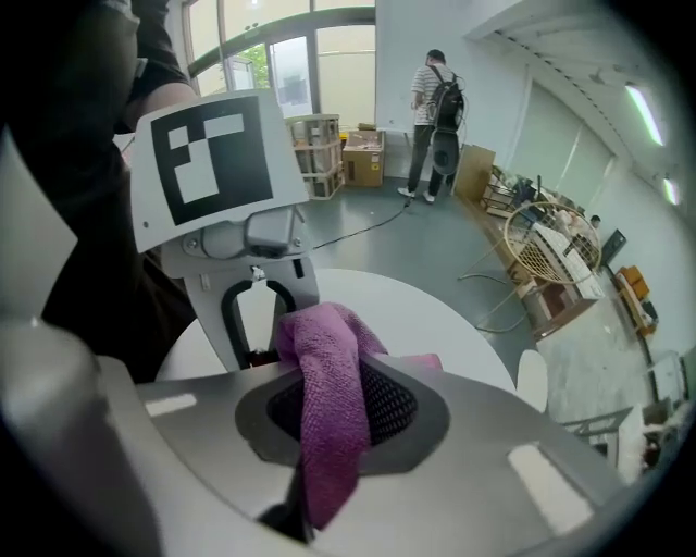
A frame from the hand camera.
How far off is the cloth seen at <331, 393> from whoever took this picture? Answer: 0.061m
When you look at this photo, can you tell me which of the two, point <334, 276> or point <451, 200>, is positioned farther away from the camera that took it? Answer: point <451, 200>
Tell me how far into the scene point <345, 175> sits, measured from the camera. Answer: 2.054m
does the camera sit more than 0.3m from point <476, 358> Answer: no
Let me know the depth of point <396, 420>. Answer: 0.060m
